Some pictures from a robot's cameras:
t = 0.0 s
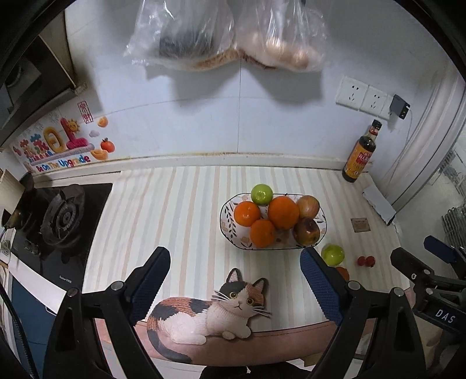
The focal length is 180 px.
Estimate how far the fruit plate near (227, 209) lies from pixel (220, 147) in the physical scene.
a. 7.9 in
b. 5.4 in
a.
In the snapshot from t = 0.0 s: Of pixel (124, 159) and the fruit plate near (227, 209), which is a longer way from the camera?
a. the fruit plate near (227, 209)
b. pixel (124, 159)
b.
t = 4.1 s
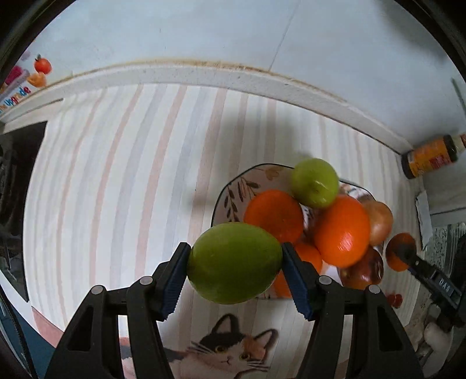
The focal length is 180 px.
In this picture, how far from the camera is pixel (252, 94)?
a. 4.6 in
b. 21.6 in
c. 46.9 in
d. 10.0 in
d.
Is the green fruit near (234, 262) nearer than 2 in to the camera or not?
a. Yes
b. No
b.
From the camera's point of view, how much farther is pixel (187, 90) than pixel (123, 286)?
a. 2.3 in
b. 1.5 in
a.
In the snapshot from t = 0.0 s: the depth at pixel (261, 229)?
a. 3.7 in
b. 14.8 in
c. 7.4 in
b.
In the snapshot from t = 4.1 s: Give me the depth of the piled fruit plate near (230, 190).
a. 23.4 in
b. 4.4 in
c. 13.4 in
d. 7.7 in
d.
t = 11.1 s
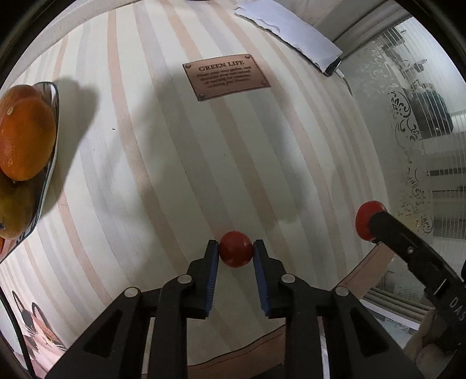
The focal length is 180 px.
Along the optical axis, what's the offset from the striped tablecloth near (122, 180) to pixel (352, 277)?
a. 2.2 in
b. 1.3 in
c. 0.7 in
a.
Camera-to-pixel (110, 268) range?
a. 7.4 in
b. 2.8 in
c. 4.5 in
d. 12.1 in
c.
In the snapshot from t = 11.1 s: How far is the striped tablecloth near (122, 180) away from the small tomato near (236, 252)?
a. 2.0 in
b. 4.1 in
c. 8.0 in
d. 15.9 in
b.
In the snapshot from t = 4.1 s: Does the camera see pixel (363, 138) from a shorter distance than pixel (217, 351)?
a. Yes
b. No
b.
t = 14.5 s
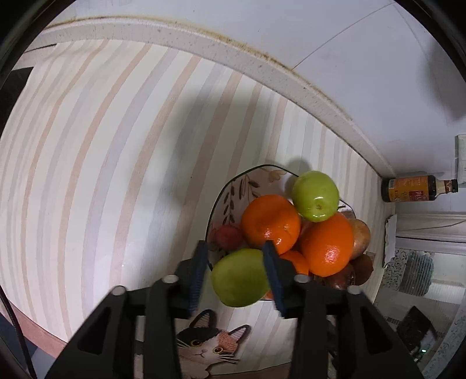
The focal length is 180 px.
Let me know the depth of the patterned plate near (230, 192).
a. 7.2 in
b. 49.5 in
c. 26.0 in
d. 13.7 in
a.
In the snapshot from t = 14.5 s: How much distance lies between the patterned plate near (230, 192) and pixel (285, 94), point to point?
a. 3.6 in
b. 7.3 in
b.
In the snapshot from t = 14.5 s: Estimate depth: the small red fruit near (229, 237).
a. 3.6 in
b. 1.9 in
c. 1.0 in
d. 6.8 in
d.
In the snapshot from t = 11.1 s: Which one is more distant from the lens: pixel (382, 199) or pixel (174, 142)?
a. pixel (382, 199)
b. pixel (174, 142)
a.
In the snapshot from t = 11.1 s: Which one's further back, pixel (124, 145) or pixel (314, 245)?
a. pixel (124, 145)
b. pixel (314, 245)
b.
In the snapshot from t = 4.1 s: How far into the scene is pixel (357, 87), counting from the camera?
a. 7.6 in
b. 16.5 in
a.
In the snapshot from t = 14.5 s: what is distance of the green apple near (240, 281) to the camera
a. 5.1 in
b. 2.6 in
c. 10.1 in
a.
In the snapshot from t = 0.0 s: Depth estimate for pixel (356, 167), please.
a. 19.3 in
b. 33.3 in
a.
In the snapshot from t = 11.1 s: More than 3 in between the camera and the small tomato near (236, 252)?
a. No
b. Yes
b.
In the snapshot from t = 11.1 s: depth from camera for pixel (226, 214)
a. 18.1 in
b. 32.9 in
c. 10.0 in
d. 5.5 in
d.
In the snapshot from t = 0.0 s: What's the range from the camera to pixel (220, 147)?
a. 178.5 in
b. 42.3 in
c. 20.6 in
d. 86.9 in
c.
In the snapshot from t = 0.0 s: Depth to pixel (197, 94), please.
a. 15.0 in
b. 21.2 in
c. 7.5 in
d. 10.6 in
a.
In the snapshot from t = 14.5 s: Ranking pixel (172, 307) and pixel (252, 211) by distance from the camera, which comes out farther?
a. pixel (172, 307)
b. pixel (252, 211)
b.
